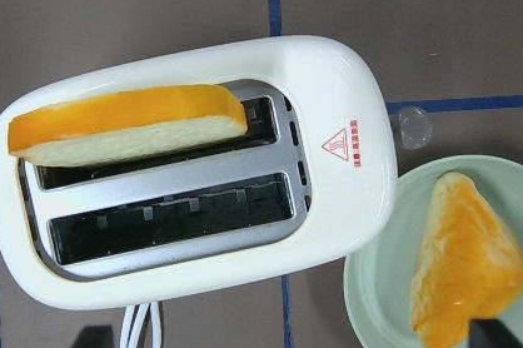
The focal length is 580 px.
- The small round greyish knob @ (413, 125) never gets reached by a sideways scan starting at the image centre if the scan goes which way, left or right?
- Left.
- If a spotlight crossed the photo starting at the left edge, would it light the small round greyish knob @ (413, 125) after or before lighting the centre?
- After.
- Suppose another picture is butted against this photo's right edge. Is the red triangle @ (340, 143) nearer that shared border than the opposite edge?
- Yes.
